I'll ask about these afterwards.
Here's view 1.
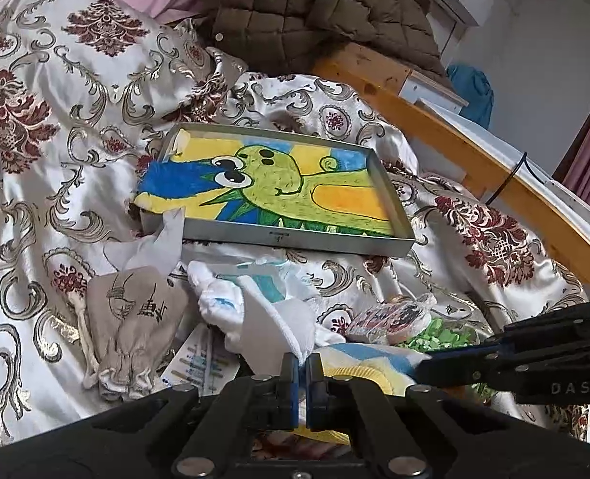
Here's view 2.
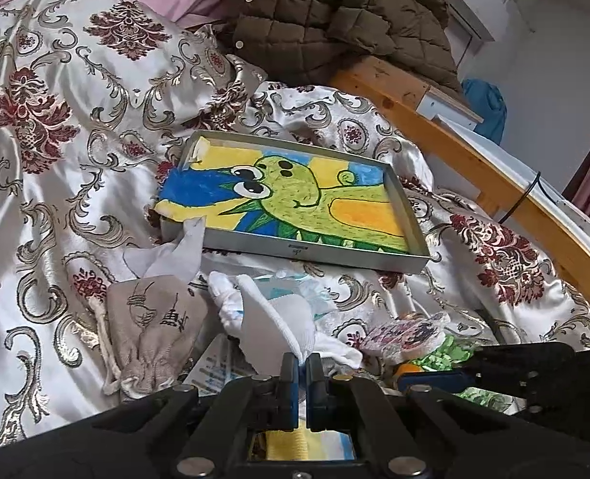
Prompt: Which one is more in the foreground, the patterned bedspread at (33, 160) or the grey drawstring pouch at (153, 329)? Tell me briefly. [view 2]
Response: That's the grey drawstring pouch.

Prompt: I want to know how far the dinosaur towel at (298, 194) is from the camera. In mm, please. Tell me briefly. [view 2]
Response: Approximately 519 millimeters.

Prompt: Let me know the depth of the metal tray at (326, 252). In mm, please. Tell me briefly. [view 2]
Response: 411 millimeters, roughly.

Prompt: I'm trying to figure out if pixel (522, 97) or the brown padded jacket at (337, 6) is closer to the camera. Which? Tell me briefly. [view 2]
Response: That's the brown padded jacket at (337, 6).

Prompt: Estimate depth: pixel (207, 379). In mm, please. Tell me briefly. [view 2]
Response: Around 242 millimeters.

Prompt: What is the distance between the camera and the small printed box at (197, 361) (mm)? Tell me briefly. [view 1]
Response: I'd estimate 249 millimeters.

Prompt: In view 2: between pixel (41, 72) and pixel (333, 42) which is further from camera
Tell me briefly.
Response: Pixel (333, 42) is farther.

